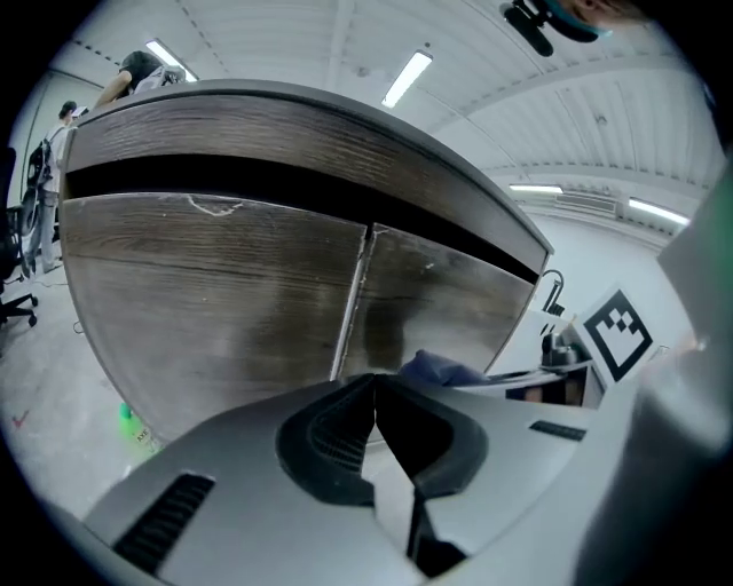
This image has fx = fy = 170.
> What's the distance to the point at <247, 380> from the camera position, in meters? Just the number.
0.165
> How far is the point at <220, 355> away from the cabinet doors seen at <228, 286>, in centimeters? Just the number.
8.2
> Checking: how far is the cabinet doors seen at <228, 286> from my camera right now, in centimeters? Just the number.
12.2
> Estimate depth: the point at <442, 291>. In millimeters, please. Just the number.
200
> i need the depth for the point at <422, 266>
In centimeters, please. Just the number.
17.6
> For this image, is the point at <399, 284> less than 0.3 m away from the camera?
yes
